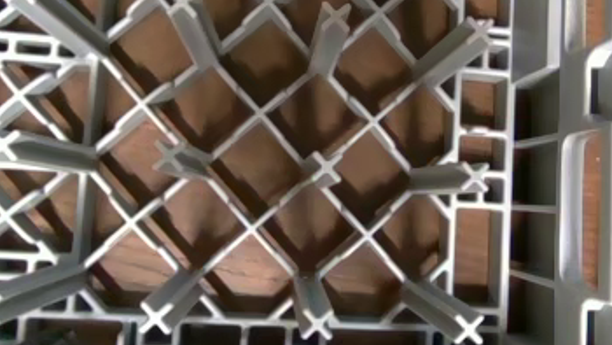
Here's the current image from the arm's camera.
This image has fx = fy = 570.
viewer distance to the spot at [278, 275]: 11.1 in
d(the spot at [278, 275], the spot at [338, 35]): 5.0 in
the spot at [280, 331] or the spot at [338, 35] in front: the spot at [338, 35]
